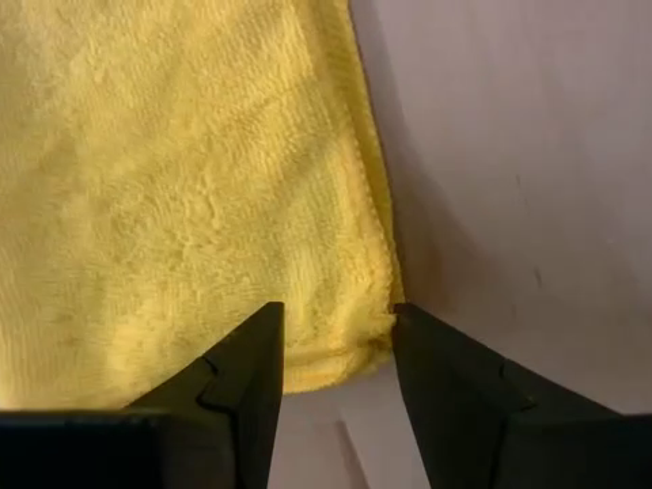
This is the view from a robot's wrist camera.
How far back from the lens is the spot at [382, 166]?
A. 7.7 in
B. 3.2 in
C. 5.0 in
C
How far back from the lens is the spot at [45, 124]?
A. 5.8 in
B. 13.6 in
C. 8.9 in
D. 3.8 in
A
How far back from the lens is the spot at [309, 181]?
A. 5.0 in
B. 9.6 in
A
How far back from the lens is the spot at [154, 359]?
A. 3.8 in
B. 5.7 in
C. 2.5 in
B
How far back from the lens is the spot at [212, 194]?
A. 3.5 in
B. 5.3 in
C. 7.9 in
B
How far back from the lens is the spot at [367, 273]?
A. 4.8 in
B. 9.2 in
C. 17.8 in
A
